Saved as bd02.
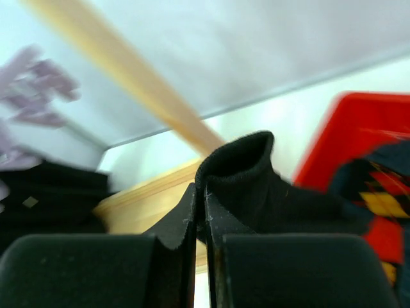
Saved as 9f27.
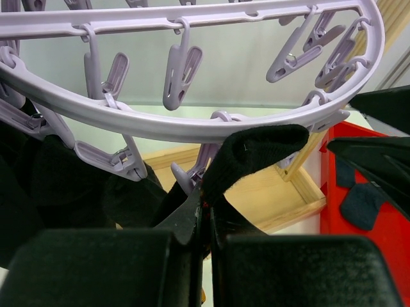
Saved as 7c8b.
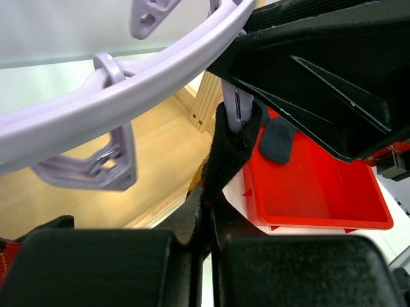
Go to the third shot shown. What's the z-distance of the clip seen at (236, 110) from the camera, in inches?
The camera is 4.6in from the clip seen at (236, 110).

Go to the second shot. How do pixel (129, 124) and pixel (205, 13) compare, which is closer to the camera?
It's pixel (129, 124).

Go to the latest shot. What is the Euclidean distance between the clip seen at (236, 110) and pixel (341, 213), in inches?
Close to 21.0in.

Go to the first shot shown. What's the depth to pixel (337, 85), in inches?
20.4in or so.

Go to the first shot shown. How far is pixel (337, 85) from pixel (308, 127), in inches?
The distance is about 4.5in.

